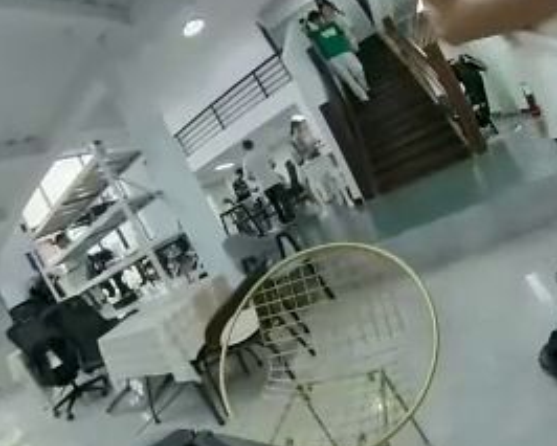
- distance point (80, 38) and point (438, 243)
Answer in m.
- 3.088 m
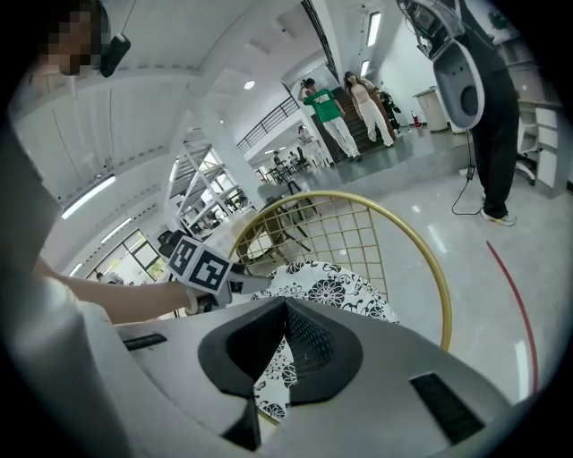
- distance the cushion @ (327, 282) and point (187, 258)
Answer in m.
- 0.273 m
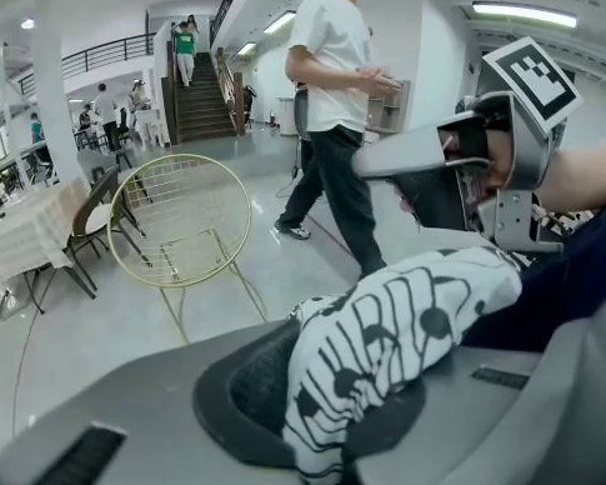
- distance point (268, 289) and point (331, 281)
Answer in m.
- 0.366 m
